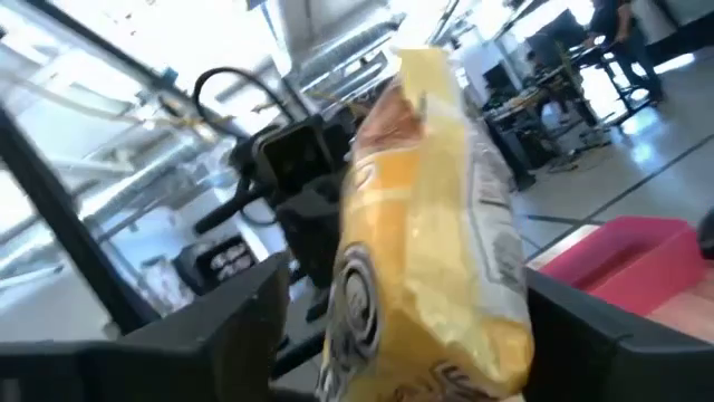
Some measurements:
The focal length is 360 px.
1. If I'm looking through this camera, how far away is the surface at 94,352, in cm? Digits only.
3.5
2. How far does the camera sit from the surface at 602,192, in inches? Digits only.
118.8
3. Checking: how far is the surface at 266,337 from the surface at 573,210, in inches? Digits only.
138.6
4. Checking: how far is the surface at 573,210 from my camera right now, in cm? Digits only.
305.5
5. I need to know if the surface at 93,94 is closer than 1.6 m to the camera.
nope
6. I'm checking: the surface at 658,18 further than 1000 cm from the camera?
nope
